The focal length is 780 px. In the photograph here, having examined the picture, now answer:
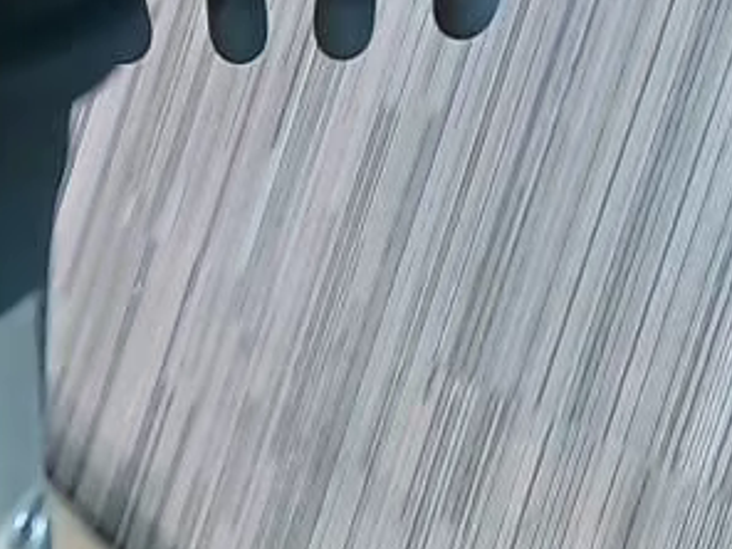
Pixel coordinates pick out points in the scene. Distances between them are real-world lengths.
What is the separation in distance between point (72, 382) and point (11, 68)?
1.163 m

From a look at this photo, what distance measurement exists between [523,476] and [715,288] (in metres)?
0.218

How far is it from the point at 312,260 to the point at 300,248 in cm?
2.5

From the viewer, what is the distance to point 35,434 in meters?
0.074

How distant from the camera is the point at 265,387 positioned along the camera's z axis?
91.9 centimetres

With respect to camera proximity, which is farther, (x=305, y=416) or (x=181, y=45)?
(x=181, y=45)

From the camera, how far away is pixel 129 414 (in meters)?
1.041

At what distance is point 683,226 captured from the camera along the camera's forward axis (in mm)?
706

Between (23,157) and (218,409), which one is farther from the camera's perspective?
(218,409)

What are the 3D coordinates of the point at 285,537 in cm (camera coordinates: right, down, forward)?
(-8.9, 28.1, 86.7)

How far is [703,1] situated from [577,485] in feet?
1.390

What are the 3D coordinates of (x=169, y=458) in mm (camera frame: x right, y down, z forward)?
(-248, 234, 984)

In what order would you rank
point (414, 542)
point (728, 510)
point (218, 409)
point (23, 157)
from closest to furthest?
point (23, 157) → point (728, 510) → point (414, 542) → point (218, 409)

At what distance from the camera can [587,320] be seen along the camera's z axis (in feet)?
2.407

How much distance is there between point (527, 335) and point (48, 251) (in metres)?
0.718

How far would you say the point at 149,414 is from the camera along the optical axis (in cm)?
102.2

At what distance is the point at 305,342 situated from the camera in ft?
2.951

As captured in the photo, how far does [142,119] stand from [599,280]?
715 millimetres

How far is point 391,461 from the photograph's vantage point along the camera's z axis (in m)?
0.813

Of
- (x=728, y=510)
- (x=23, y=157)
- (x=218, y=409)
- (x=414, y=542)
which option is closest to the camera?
(x=23, y=157)

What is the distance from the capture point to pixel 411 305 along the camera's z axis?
0.831 m

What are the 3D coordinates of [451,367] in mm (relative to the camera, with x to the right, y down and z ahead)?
(77, 87, 796)
